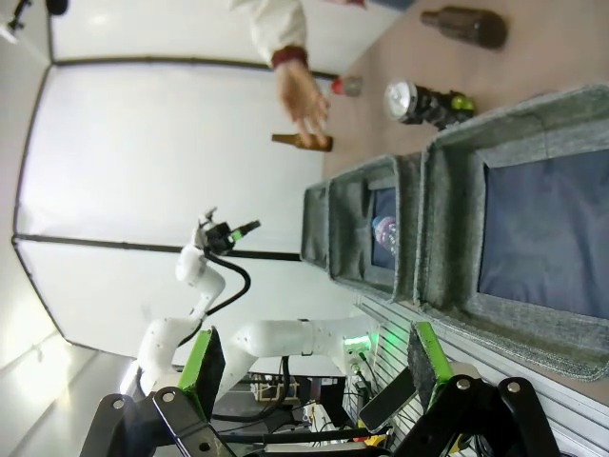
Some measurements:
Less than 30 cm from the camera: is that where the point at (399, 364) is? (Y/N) N.
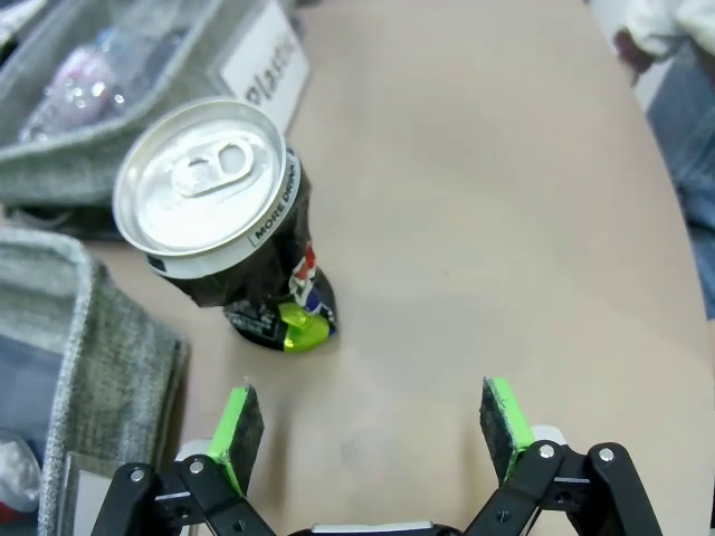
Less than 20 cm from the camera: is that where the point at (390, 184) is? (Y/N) N.
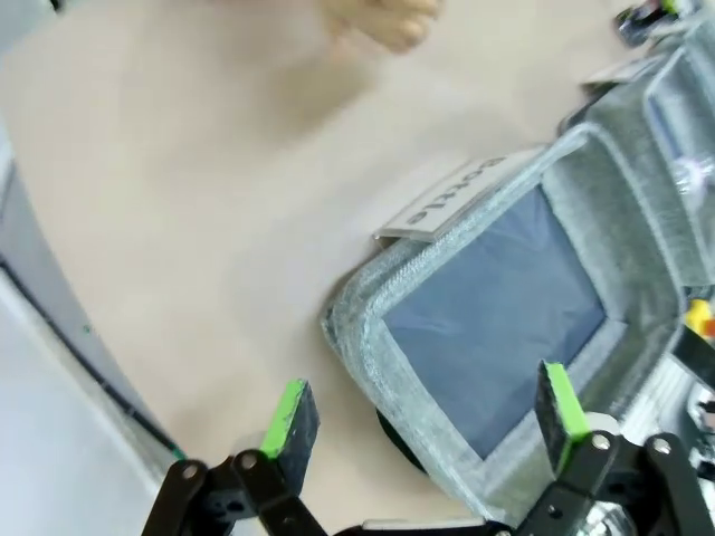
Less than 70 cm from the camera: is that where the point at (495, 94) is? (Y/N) Y.
